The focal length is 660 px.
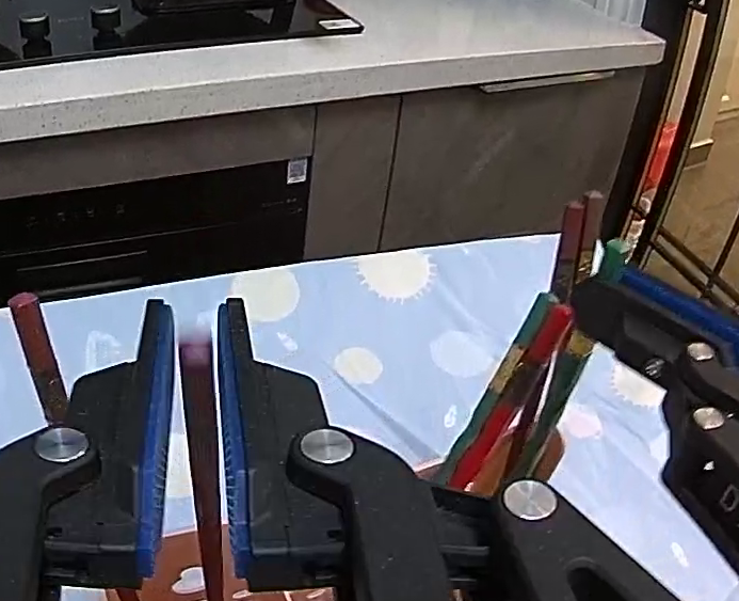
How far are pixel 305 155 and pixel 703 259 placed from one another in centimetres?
80.9

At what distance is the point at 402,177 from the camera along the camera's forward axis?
0.90 m

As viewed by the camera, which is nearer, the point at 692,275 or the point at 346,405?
the point at 346,405

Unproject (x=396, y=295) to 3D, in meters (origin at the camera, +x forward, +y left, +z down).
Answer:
(0.530, -0.021, -0.004)

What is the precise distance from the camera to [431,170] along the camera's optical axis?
3.012 feet

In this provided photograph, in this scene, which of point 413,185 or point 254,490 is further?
point 413,185

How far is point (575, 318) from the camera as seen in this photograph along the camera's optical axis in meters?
0.19

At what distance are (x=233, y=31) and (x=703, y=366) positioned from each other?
0.76 meters

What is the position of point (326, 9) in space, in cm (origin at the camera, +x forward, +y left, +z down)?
(86.0, 4.9, -40.6)

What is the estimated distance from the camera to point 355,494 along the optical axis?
3.09 inches

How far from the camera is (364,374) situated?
0.47 metres

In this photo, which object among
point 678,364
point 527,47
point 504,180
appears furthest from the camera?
point 504,180

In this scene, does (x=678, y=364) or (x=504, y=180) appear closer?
(x=678, y=364)

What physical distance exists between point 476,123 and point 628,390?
1.696ft

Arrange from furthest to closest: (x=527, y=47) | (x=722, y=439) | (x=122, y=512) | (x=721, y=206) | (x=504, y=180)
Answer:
1. (x=721, y=206)
2. (x=504, y=180)
3. (x=527, y=47)
4. (x=722, y=439)
5. (x=122, y=512)

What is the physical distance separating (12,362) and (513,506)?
1.380ft

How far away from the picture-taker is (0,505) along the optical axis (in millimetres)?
66

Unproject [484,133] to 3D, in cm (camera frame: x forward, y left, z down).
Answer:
(92.1, -17.2, -23.0)

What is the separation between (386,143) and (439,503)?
2.619ft

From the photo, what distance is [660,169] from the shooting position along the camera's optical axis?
3.768 feet

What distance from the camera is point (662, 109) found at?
1.11 m

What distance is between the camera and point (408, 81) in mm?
784

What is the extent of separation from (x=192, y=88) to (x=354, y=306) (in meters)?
0.32
